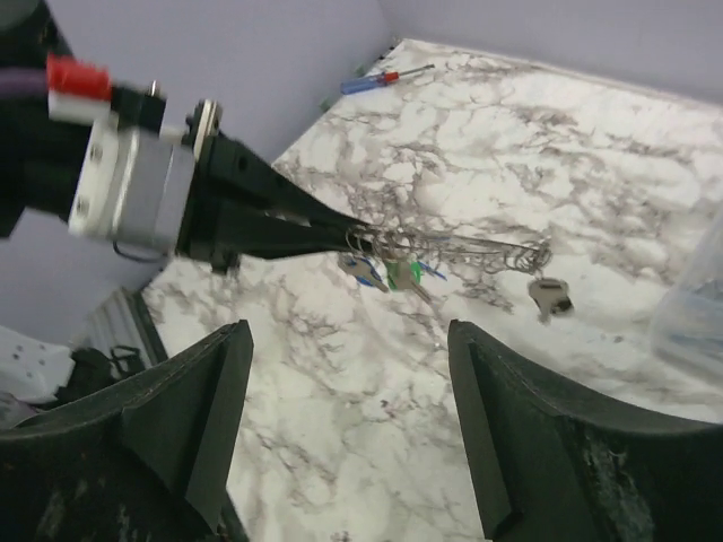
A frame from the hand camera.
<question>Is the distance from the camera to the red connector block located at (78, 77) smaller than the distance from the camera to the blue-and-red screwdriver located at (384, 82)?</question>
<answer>Yes</answer>
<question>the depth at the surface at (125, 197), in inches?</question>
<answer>6.1in</answer>
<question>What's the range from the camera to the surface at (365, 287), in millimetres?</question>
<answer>586mm</answer>
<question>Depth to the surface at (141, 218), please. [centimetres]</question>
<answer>16.0cm</answer>
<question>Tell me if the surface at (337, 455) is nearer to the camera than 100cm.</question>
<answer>Yes</answer>
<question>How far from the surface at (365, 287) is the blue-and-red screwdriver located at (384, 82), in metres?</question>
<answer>0.424m</answer>
